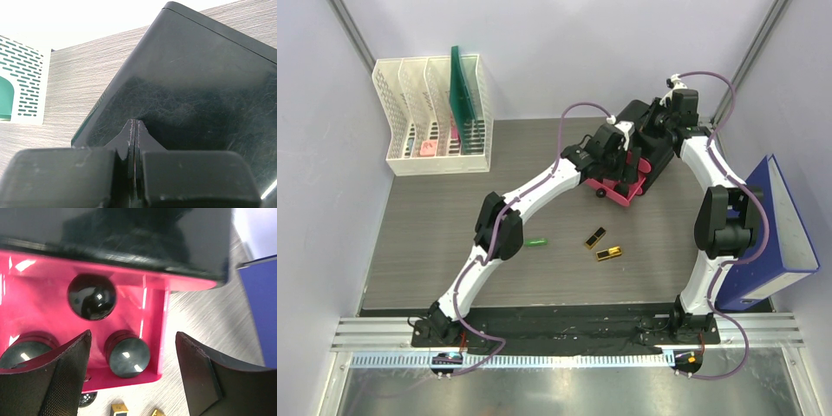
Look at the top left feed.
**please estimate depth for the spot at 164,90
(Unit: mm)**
140 millimetres

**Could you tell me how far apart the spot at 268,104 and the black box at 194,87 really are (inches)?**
1.9 inches

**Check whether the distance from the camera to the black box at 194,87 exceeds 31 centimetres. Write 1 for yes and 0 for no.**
0

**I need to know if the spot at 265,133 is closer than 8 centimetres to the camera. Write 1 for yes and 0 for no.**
0

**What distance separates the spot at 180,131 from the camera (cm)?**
12.9 centimetres

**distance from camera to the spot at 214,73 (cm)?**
12.3 centimetres

